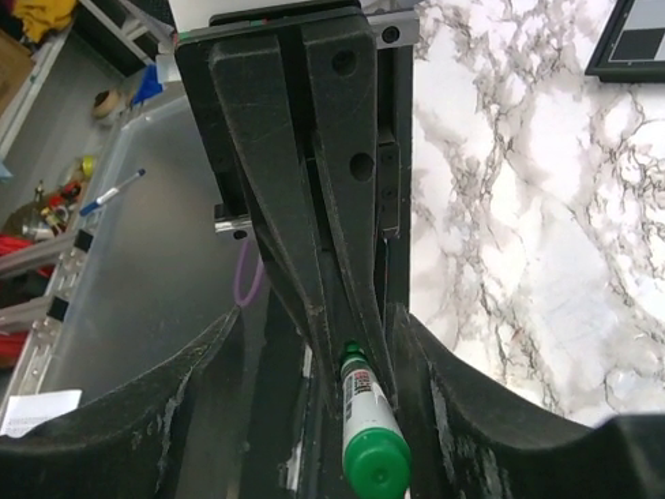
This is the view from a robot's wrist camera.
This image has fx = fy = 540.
How far off is the spot at pixel [0, 315] from the spot at pixel [496, 169] in cm? Answer: 77.0
From the camera's point of view, which is nearer: the spot at pixel [379, 400] or the spot at pixel [586, 25]? Answer: spot at pixel [379, 400]
Along the viewing direction, how far away is the spot at pixel [0, 315] in cm? Answer: 83.2
What depth does the camera see the spot at pixel [196, 105] at in cm? Answer: 17.6
How far away does the spot at pixel [218, 271] sit from the point where this was shot in cm? Answer: 63.5
Roughly how much farther back than the spot at pixel [191, 472] is the spot at pixel [496, 169] in cm? Answer: 40.1
